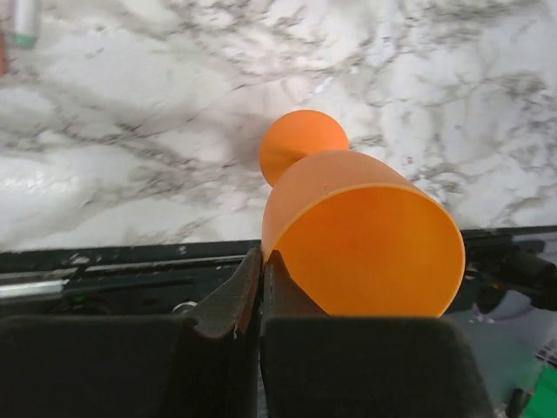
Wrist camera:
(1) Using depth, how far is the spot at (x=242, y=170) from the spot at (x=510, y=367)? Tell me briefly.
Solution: Somewhere around 74.8 centimetres.
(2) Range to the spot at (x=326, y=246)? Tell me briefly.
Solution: About 20.1 centimetres from the camera.
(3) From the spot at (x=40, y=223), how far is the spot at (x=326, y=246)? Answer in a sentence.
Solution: It comes to 22.3 centimetres.
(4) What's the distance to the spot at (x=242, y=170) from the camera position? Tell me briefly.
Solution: Maybe 31.7 centimetres.
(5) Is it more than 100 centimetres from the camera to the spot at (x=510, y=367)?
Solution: no
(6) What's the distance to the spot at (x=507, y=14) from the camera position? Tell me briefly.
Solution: Depth: 39.0 centimetres.
